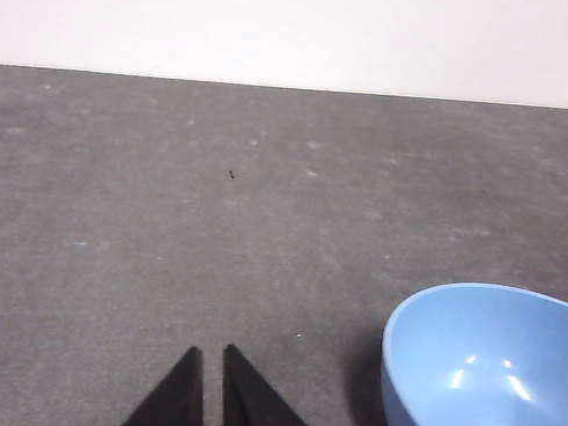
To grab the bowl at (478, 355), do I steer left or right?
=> Right.
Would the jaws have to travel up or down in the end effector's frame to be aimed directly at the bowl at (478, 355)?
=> Down.
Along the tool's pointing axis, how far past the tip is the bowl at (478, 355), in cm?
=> 12.8cm.
